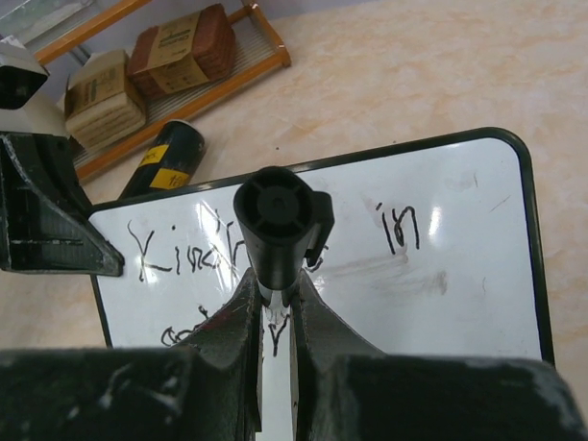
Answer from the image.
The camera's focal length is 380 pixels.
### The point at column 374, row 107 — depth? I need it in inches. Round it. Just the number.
17

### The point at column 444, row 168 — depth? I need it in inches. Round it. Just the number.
8

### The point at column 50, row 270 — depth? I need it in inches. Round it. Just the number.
11

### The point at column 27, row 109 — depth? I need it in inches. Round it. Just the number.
20

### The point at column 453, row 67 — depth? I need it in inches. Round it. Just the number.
17

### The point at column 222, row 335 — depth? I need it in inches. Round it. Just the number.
3

